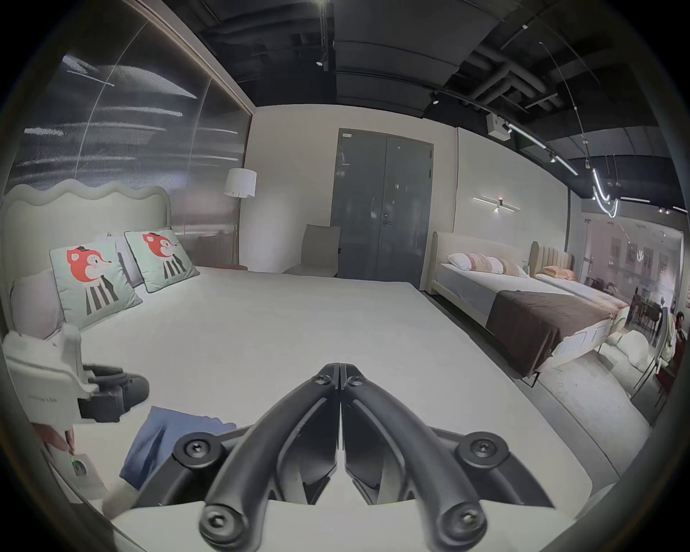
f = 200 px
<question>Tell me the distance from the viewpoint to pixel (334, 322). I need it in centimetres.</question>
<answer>~73.9 cm</answer>
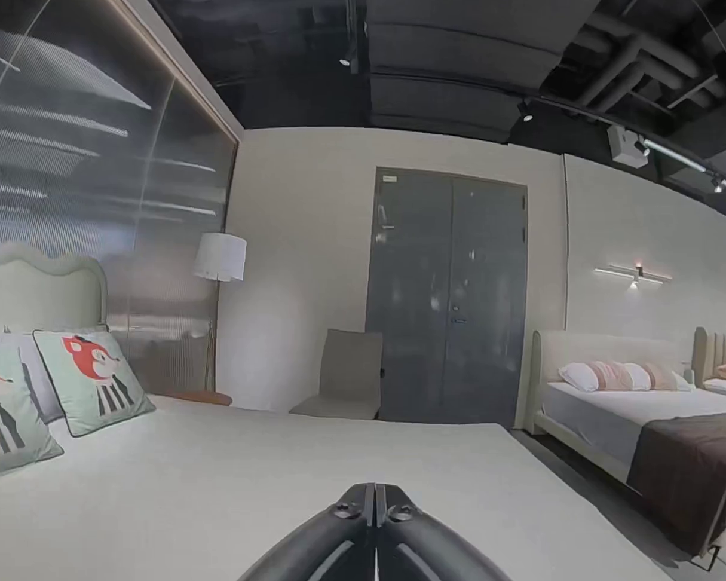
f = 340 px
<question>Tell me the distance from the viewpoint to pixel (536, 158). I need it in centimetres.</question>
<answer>~302.9 cm</answer>
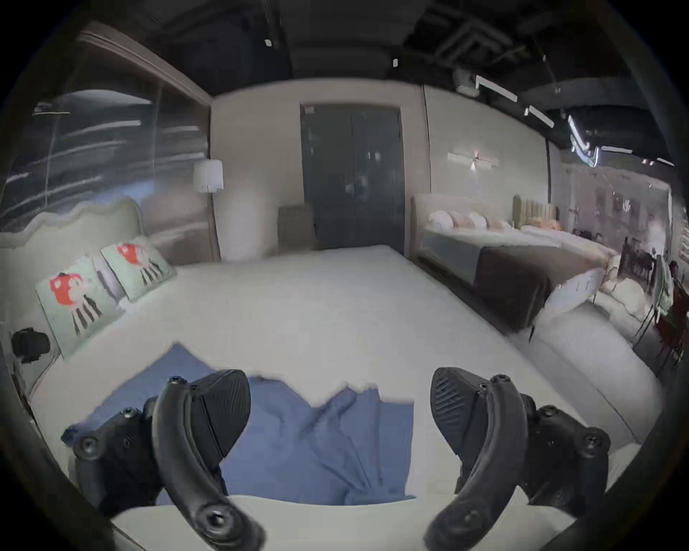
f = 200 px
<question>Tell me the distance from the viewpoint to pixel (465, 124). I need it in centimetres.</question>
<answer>~239.2 cm</answer>
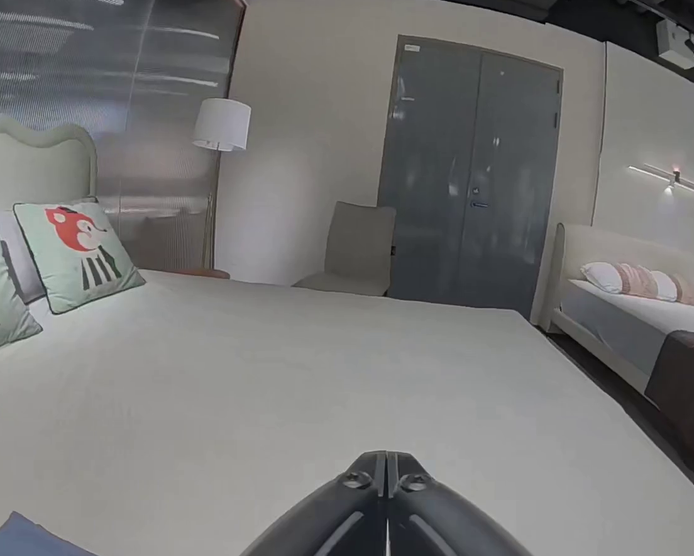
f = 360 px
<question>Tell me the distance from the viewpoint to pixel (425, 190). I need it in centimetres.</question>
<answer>~275.7 cm</answer>
